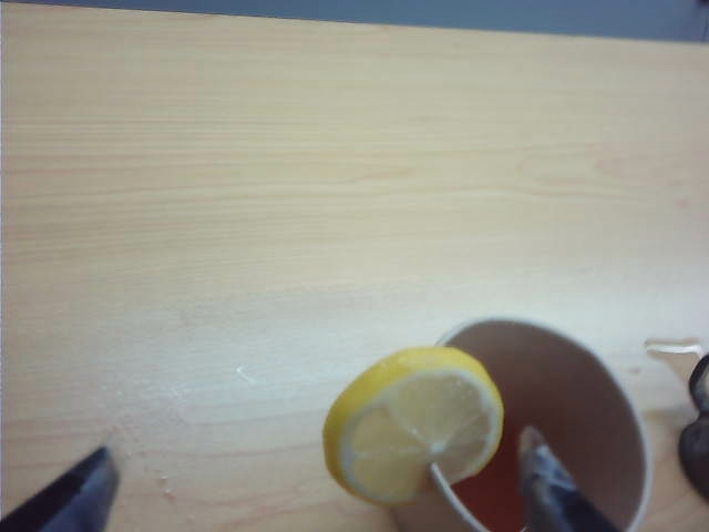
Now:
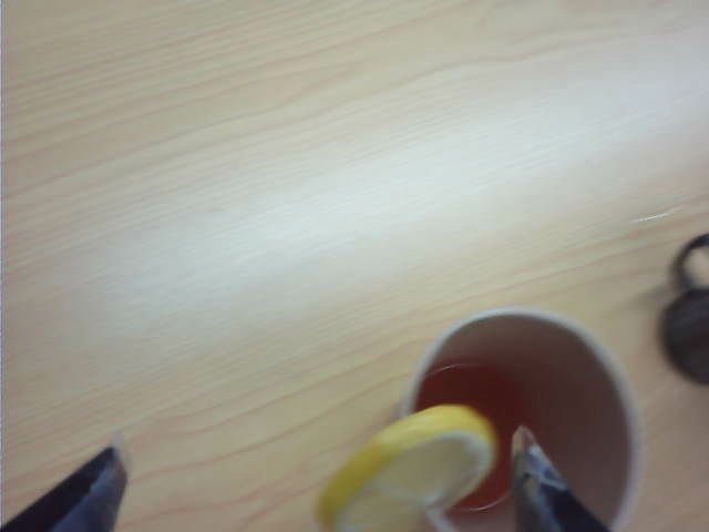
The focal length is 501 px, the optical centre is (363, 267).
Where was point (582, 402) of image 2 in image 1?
[593, 434]
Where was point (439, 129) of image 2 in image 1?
[475, 231]
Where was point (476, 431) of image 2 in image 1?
[489, 387]
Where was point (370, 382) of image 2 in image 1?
hidden
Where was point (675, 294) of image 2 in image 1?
[690, 417]
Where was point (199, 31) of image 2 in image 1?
[291, 126]
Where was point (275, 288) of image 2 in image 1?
[304, 323]
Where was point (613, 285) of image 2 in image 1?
[629, 395]
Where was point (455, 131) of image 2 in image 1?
[489, 235]
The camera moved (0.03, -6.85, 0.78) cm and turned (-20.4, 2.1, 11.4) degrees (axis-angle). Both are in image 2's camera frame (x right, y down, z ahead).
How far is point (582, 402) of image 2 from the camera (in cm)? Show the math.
Match in image 1: (593, 434)
Lens distortion: small
Without the rotation = (593, 434) rotated by (20.4, -2.1, -11.4) degrees = (573, 206)
Parallax in y = 206 - 402 = -196 px
Pixels from centre = 206 - 267 = -61 px
Depth = (focal length × move down - pixels from centre × move ahead) / parallax = (501 × (-6.85) - (-61) × 0.78) / (-196) = (-3431.85 - (-47.58)) / (-196) = -3384.27 / (-196) = 17.3 cm
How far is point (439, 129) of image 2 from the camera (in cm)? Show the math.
Match in image 1: (475, 231)
Lens distortion: small
Without the rotation = (475, 231) rotated by (20.4, -2.1, -11.4) degrees = (437, 18)
Parallax in y = 18 - 129 = -111 px
Pixels from centre = 18 - 267 = -249 px
Depth = (focal length × move down - pixels from centre × move ahead) / parallax = (501 × (-6.85) - (-249) × 0.78) / (-111) = (-3431.85 - (-194.22)) / (-111) = -3237.63 / (-111) = 29.2 cm
